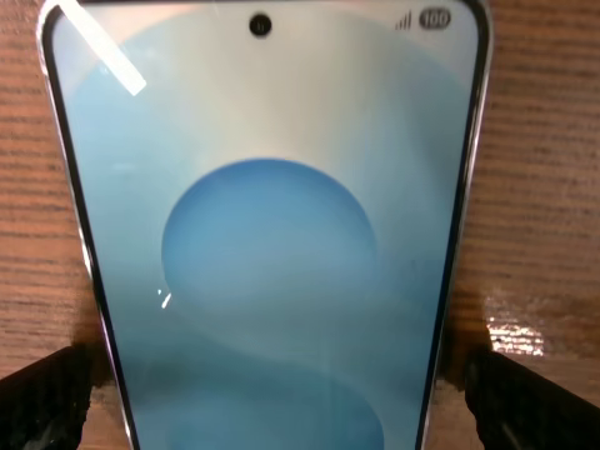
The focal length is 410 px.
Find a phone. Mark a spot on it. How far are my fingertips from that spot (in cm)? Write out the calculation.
Where the fingertips would meet: pixel (281, 369), depth ≈ 9.5 cm
Phone: pixel (269, 119), depth ≈ 7.1 cm
Forward = object depth − fingertip depth = 7.1 − 9.5 = -2.4 cm
Right of the fingertips ≈ -0.2 cm
Down from the fingertips ≈ -5.2 cm
Total distance = √(forward² + right² + down²) = √((-2.4)² + (-0.2)² + (-5.2)²) = 5.7 cm
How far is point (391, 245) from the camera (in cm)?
8.1
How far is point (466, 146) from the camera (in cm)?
7.4
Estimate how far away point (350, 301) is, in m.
0.085
